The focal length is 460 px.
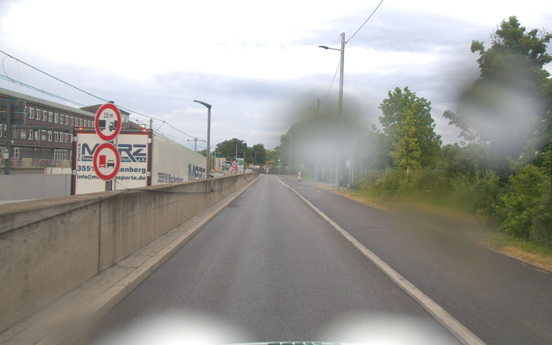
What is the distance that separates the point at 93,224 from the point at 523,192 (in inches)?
404

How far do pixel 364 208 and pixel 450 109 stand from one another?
6.95 meters

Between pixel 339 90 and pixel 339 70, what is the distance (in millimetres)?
1474

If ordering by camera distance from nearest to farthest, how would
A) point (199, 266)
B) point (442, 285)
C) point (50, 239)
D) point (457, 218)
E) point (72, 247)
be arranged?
1. point (50, 239)
2. point (72, 247)
3. point (442, 285)
4. point (199, 266)
5. point (457, 218)

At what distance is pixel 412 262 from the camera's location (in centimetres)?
761

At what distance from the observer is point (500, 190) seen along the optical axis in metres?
14.0

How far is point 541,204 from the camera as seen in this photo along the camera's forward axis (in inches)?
384

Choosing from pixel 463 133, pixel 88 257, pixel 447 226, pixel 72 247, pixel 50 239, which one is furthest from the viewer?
pixel 463 133

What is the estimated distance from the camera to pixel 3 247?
150 inches

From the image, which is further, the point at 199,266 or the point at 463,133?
the point at 463,133

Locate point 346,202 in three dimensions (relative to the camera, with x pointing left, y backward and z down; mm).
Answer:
(-3104, -21678, 1458)

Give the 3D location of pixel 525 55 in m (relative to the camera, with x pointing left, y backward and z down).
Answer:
(-10.04, -19.02, -4.44)

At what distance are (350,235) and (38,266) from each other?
7.38 metres

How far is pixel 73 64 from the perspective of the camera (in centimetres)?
722

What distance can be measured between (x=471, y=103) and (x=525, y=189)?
1041 centimetres

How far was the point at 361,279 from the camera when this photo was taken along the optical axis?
6.61m

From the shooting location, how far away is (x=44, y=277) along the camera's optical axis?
448 centimetres

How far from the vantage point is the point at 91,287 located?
5419mm

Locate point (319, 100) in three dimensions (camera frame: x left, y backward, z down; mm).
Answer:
(-5460, -65445, -9334)

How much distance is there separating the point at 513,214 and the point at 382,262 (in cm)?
559

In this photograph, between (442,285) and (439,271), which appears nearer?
(442,285)

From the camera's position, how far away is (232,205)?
19.5 m

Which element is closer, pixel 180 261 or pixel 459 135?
pixel 180 261
